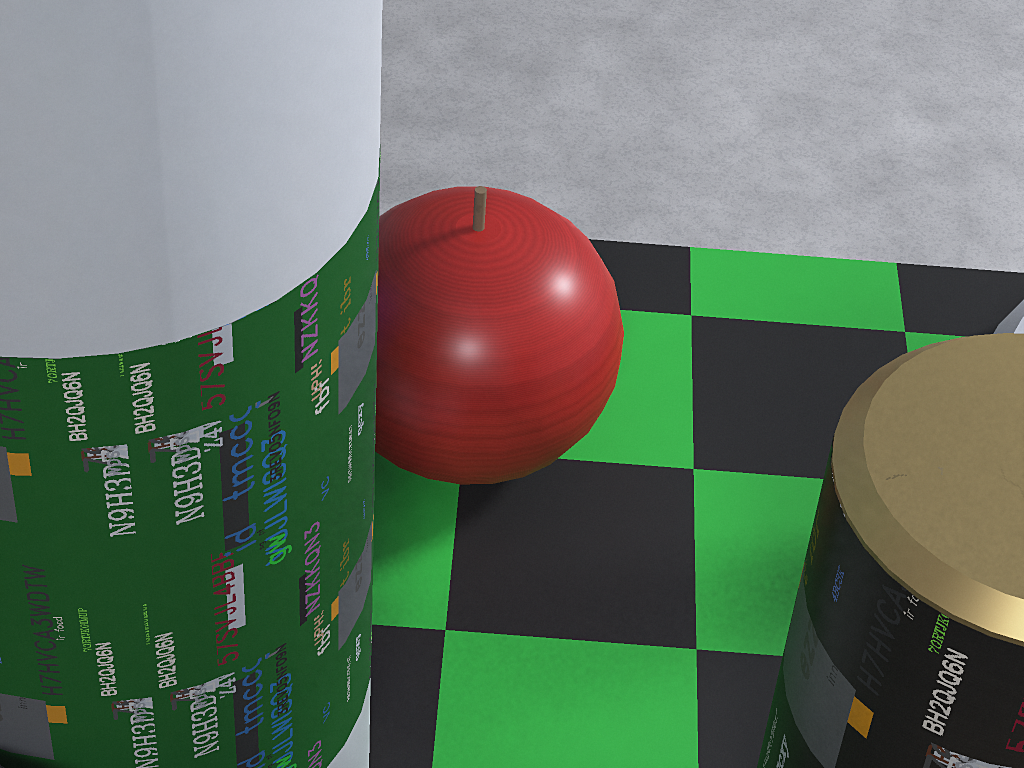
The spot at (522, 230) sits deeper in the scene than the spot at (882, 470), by 13 cm.
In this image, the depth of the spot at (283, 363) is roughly 29 cm.
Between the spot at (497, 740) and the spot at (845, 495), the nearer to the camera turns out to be the spot at (845, 495).
